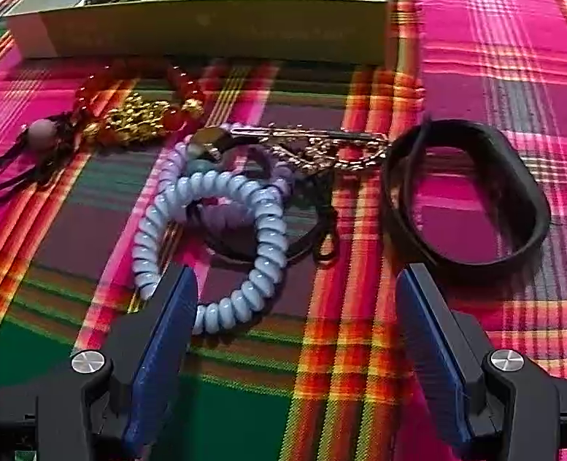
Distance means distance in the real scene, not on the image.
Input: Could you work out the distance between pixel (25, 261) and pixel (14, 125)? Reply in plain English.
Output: The estimated distance from pixel (14, 125) to pixel (25, 261) is 9.9 centimetres.
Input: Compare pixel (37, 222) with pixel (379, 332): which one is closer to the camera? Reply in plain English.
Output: Looking at pixel (37, 222) and pixel (379, 332), what sits nearer the lens is pixel (379, 332).
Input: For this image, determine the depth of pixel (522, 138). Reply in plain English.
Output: The depth of pixel (522, 138) is 16.6 centimetres.
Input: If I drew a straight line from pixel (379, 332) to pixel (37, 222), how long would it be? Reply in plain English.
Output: Pixel (379, 332) and pixel (37, 222) sit about 14.4 centimetres from each other.
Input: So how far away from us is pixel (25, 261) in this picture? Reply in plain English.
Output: Relative to the camera, pixel (25, 261) sits at a depth of 16.2 centimetres.
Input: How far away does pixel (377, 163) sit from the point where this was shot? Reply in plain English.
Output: Pixel (377, 163) is at a depth of 16.4 centimetres.
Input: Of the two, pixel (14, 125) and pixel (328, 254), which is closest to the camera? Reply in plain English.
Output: Comparing how far pixel (14, 125) and pixel (328, 254) are from the camera, the nearer is pixel (328, 254).
